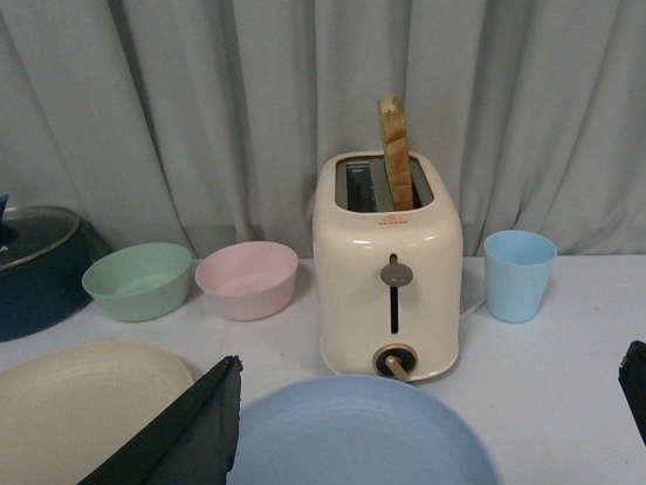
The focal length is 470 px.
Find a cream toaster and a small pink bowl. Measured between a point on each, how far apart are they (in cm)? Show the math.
Cream toaster: pixel (389, 265), depth ≈ 35.3 cm
Small pink bowl: pixel (248, 278), depth ≈ 59.2 cm
Gap in the image plane ≈ 17.2 cm
Depth gap = 59.2 − 35.3 = 23.9 cm
Distance = √(gap in the image plane² + depth gap²) = √(17.2² + 23.9²) = 29.4 cm
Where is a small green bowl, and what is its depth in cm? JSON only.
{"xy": [146, 272], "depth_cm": 59.3}
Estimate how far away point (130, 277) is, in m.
0.583
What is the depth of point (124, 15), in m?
0.480
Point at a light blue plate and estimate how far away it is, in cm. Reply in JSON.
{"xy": [359, 452], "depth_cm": 37.0}
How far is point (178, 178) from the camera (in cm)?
56.6
